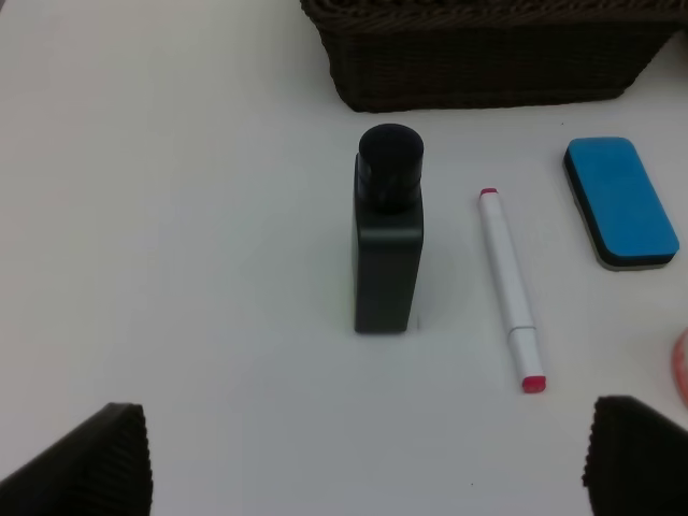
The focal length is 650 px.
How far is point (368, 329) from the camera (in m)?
0.406
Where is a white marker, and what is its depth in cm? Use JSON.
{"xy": [511, 288], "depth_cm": 42.1}
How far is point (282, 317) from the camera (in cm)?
41.9
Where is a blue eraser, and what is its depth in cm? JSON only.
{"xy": [620, 200], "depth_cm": 46.1}
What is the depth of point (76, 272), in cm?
43.4
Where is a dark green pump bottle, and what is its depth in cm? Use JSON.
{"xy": [387, 242], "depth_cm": 33.2}
